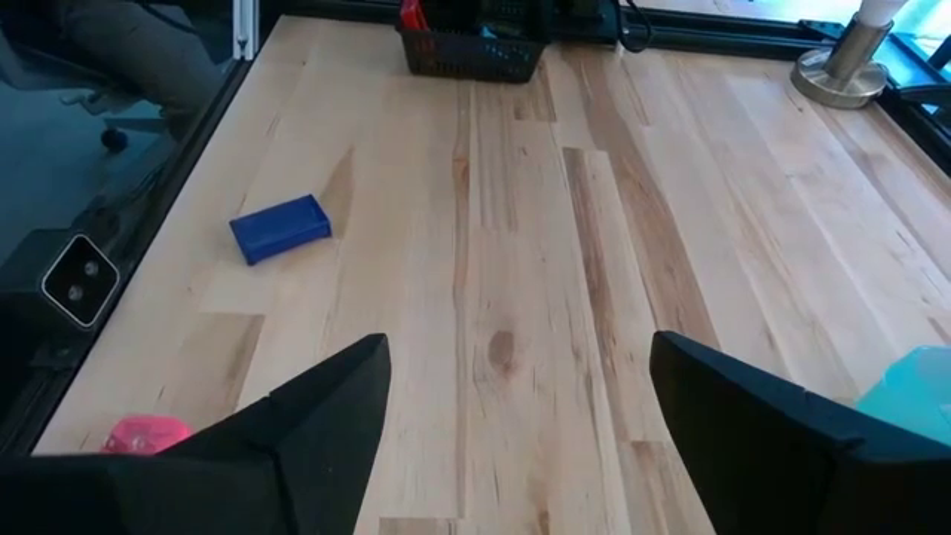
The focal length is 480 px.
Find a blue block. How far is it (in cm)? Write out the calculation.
Position in the image: (275, 229)
Opposite edges: (238, 243), (323, 212)
Apparent size = √((323 − 238)² + (243 − 212)²) = 90 px
True size ≈ 6.1 cm
Distance from the camera = focal length × true size / apparent size = 480 × 6.1 / 90 = 32.5 cm
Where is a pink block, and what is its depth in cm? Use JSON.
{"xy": [146, 433], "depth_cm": 22.3}
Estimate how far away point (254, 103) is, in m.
0.457
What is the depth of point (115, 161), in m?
1.526
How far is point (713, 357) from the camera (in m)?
0.090
